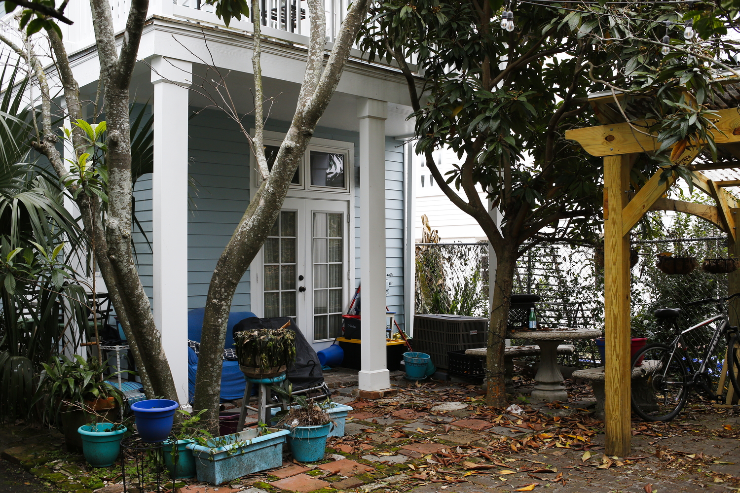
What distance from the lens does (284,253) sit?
7.93 meters

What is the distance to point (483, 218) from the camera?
5.97 metres

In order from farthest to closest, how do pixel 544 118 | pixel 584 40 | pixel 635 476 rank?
pixel 544 118
pixel 584 40
pixel 635 476

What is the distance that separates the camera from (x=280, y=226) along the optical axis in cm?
787

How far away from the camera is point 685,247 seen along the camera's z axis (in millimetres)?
6879

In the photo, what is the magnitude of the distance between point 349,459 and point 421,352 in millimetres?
3244

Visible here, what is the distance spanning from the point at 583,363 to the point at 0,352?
20.6ft

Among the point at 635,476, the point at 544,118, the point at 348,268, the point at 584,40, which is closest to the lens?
the point at 635,476

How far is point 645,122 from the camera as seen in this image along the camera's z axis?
439 centimetres

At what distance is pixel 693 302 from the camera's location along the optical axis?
5836 millimetres

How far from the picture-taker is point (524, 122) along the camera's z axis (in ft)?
17.7

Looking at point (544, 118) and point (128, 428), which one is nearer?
point (128, 428)

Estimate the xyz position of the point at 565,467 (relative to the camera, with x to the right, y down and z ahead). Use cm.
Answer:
(140, 159, 423)

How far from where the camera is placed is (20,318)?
5.12 meters

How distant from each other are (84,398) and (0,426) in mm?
1477

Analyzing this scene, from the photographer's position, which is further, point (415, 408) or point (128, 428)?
point (415, 408)

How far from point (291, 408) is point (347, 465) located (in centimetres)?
58

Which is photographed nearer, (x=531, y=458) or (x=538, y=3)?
(x=531, y=458)

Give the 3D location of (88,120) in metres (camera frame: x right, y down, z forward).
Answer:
(-3.27, -1.47, 6.84)

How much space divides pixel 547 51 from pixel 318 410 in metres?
3.83

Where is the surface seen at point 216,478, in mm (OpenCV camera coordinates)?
(-987, 1495, 3789)

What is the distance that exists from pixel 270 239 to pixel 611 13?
483cm

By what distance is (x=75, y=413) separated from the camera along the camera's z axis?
4.35 m
